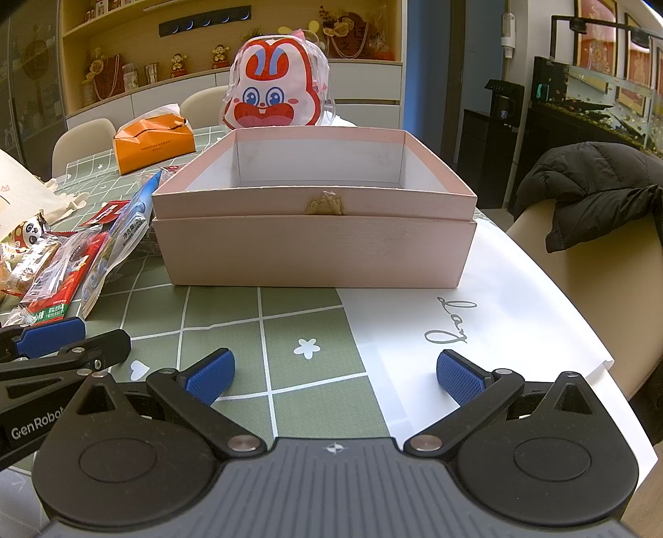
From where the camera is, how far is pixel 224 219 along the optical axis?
17.0 cm

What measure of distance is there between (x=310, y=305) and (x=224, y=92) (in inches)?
42.77

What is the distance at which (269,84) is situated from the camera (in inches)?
18.02

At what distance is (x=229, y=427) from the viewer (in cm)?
6.1

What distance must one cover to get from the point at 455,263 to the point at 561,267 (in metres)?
0.402

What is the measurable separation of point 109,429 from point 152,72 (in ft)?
5.619

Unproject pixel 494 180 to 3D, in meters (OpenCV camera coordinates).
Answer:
(1.172, -0.724, 1.966)

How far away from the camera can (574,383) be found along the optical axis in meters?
0.067

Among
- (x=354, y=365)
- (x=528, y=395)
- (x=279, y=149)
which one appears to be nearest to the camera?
(x=528, y=395)

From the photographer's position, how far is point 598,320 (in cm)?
38.4

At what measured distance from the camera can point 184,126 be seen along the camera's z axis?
47.9cm

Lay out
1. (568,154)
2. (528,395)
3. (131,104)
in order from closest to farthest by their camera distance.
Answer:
(528,395)
(568,154)
(131,104)

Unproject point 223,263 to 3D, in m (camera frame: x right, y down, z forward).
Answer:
(-0.070, -0.010, 0.188)

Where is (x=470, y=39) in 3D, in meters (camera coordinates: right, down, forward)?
(1.231, -2.165, 1.962)

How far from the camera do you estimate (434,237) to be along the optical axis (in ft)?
0.576

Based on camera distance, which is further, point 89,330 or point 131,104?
point 131,104

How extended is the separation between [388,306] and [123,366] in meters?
0.164

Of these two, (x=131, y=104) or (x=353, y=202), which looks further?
(x=131, y=104)

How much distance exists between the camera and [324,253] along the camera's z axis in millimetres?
183

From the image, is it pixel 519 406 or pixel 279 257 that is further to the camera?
pixel 279 257

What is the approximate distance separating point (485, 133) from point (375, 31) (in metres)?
1.051

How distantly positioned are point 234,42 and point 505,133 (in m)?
1.802

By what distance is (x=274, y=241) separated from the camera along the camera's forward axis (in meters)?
0.178
